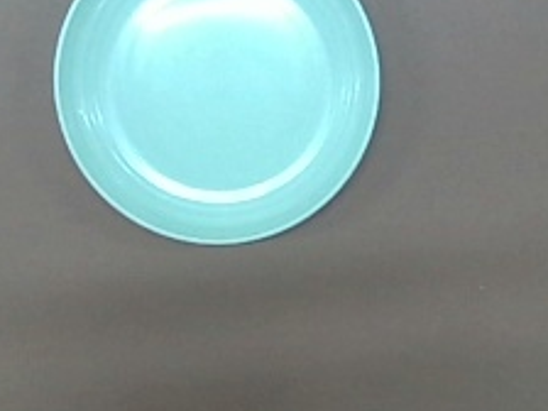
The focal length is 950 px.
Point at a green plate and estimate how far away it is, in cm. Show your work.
Pixel: (214, 62)
Edge pixels: (55, 80), (377, 80)
Size in the image = 377 - 55 = 322 px
Real size ≈ 19.6 cm
Distance from the camera = focal length · real size / size in the image = 950 · 19.6 / 322 = 57.8 cm
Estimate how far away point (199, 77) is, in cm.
59.3
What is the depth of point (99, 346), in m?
0.616
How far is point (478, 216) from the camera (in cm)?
60.5
